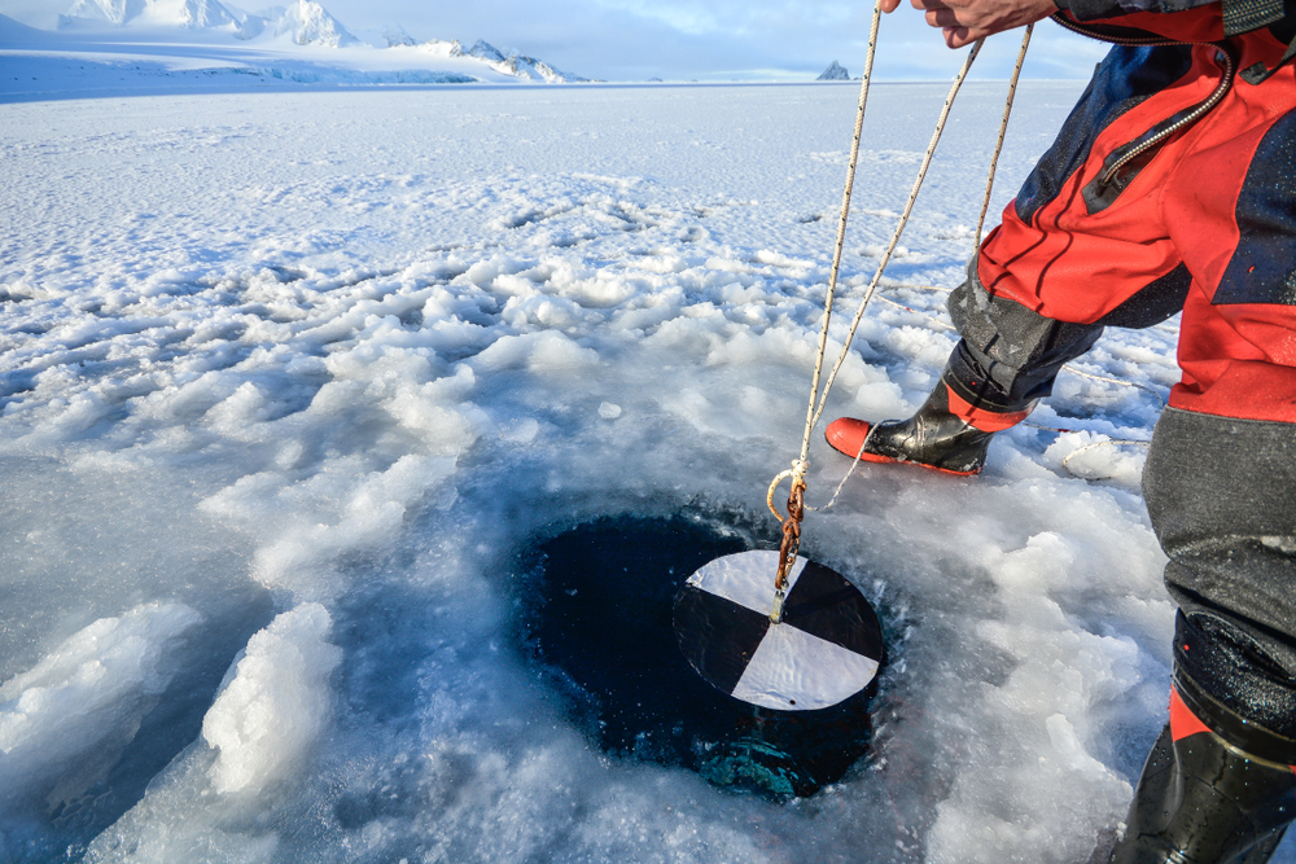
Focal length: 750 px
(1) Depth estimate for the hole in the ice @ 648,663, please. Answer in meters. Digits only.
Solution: 1.015
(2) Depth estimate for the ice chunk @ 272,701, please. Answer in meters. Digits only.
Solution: 0.902
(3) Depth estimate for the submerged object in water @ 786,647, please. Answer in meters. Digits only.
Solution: 1.052
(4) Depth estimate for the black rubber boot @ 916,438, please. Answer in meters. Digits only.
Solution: 1.397
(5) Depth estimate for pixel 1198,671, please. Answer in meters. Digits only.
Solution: 0.717
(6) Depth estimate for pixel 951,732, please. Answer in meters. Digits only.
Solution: 0.937
